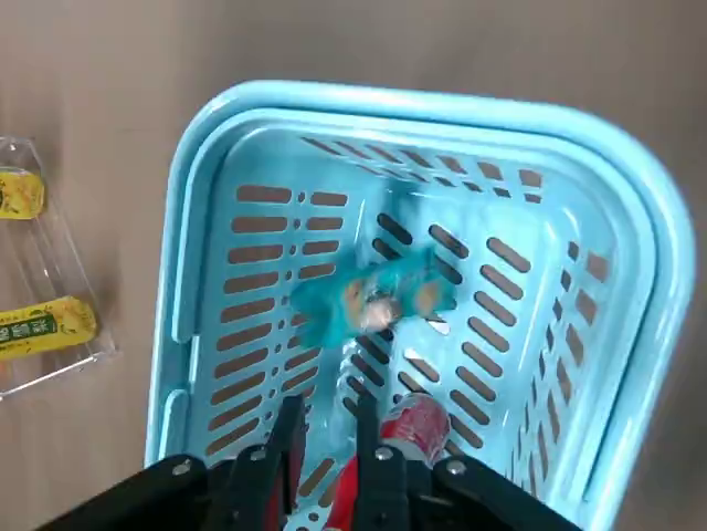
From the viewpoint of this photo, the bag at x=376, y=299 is 333 mm away.
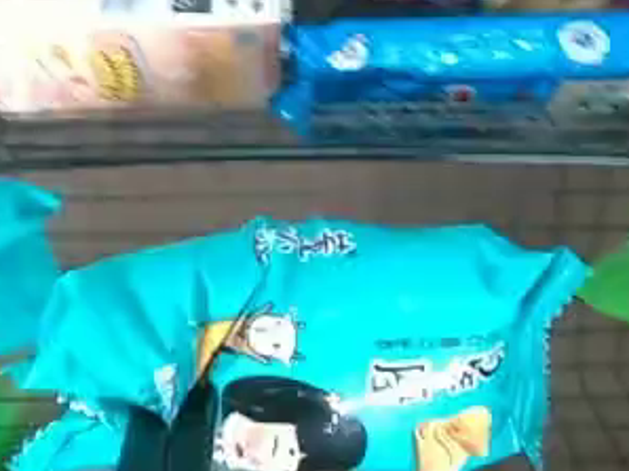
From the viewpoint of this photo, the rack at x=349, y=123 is 408 mm away.
